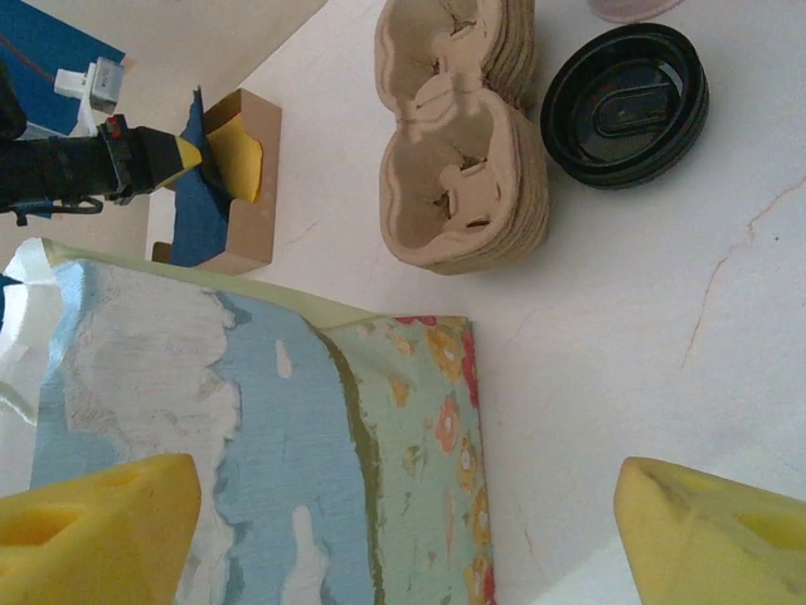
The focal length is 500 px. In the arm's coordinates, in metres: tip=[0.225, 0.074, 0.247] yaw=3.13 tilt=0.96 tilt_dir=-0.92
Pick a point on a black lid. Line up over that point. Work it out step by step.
Black lid: pixel (624, 88)
Where the gripper would land: (693, 443)
Gap right in the picture ≈ -0.007 m
Gap up in the picture ≈ 0.210 m
Picture right, in the arm's axes = (cos(yaw), sin(yaw)) = (cos(3.13), sin(3.13)) = (-1.000, 0.012)
Picture up, in the arm's axes = (-sin(yaw), cos(yaw)) = (-0.012, -1.000)
Move = gap right * picture right + gap up * picture up = -0.007 * (-1.000, 0.012) + 0.210 * (-0.012, -1.000) = (0.004, -0.210) m
Target = tip + move = (0.225, 0.074) + (0.004, -0.210) = (0.229, -0.136) m
Distance to move = sqrt(0.004^2 + (-0.210)^2) = 0.210 m
Lined up to begin with (within 0.02 m)? 0.210 >= 0.02, so no
